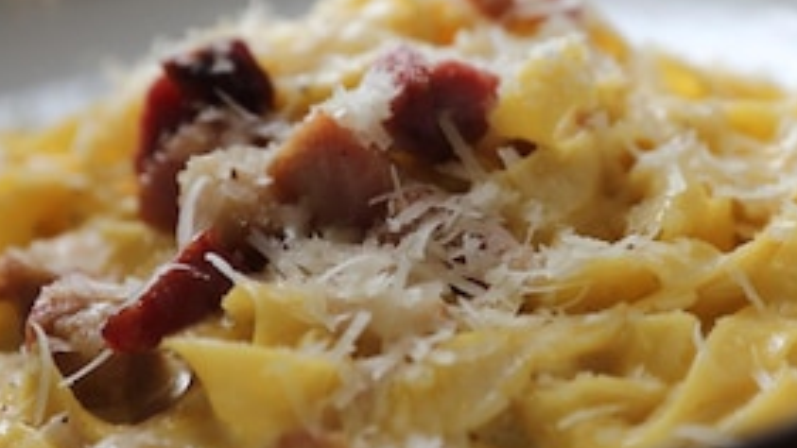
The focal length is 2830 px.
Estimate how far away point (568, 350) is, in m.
0.292
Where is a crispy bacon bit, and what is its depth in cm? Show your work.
Position in the image: (197, 117)
Edge pixels: (140, 214), (245, 43)
Size in pixels = √((245 − 140)² + (214 − 43)²) = 201 px
Physical size ≈ 2.3 cm
Distance = focal length × physical size ÷ size in pixels = 2830 × 2.3 ÷ 201 = 32.4 cm
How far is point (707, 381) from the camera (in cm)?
29.0
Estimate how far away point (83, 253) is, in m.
0.326
